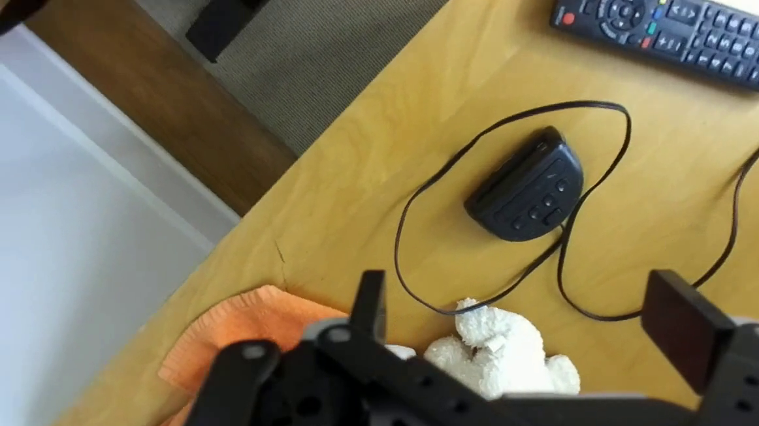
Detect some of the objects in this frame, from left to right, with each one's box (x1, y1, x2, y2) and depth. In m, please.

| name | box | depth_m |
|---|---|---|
| white plush toy | [424, 307, 580, 399] | 0.419 |
| black remote control | [465, 127, 583, 241] | 0.386 |

